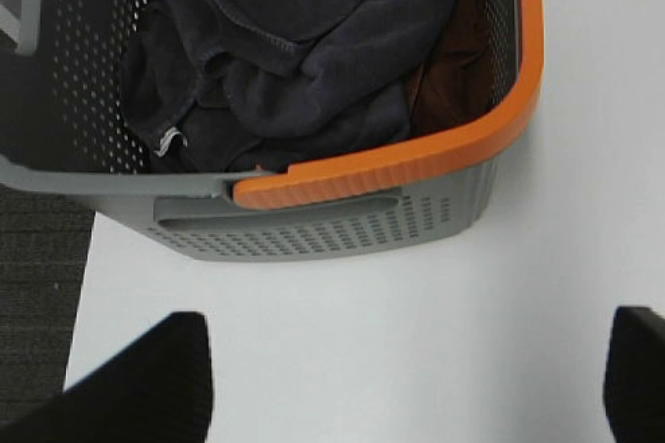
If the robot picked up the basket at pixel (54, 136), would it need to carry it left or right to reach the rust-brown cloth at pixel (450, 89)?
Right.
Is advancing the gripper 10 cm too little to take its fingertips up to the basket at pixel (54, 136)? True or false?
True.
